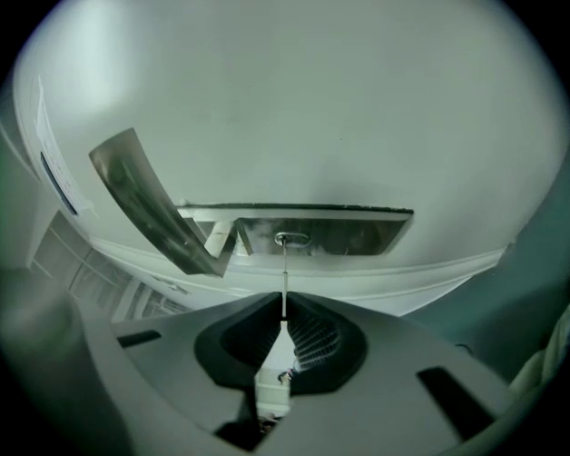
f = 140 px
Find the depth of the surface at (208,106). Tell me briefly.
Roughly 0.065m.
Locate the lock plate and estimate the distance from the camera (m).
(358,232), 0.127m
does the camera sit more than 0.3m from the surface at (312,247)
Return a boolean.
False
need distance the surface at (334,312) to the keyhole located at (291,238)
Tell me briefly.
Looks like 0.080m.
